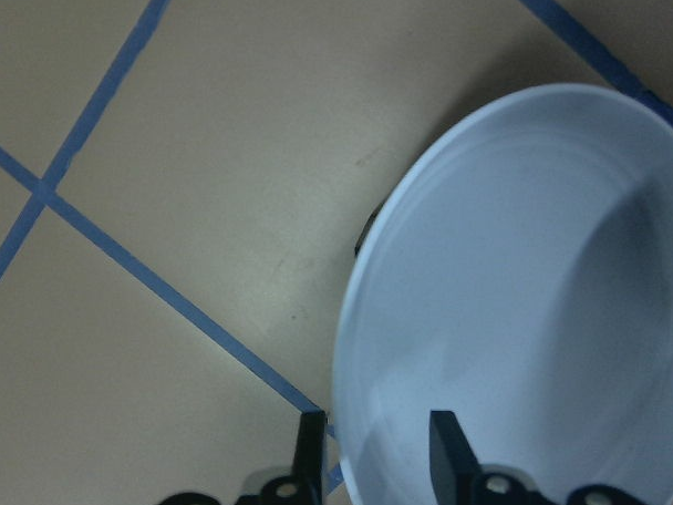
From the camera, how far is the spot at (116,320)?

27.4 centimetres.

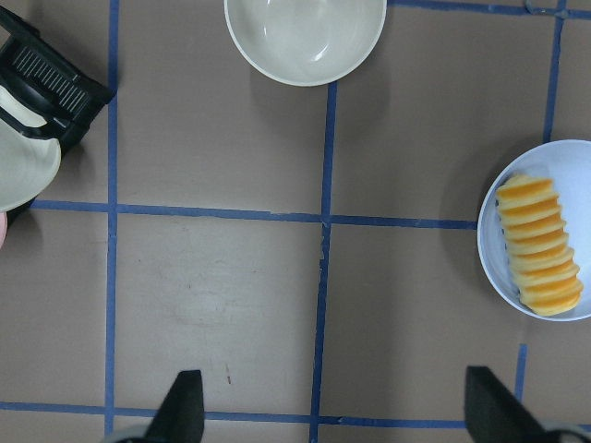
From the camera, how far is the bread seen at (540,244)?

44.8 centimetres.

